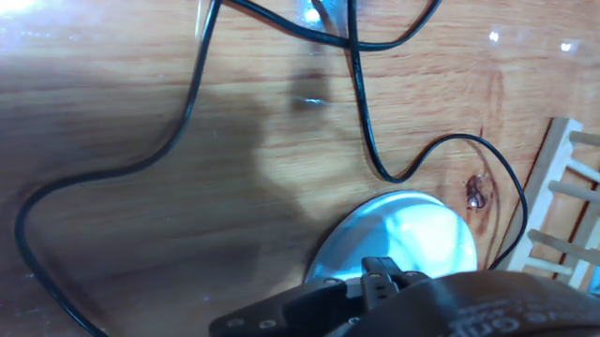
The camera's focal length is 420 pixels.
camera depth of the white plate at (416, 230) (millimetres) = 273
